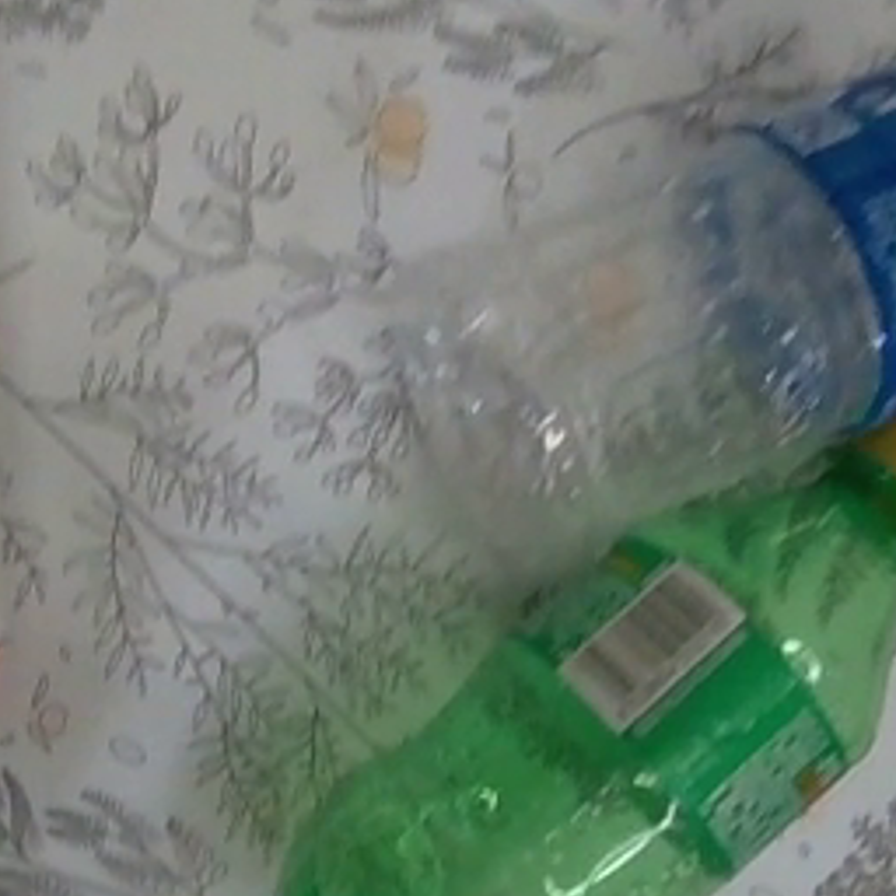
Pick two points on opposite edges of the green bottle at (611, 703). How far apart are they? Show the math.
Actual size ≈ 5.7 cm
Edge pixels: (532, 617), (752, 857)
Size in the image = sqrt((752 - 532)^2 + (857 - 617)^2) = 326 px
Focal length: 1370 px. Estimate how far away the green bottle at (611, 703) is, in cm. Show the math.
Distance from the camera = focal length * actual size / size in the image = 1370 * 5.7 / 326 = 24.0 cm
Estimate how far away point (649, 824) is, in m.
0.238
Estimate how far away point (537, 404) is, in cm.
24.5
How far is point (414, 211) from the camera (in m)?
0.288
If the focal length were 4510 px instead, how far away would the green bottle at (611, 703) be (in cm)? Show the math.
Distance from the camera = focal length * actual size / size in the image = 4510 * 5.7 / 326 = 78.9 cm
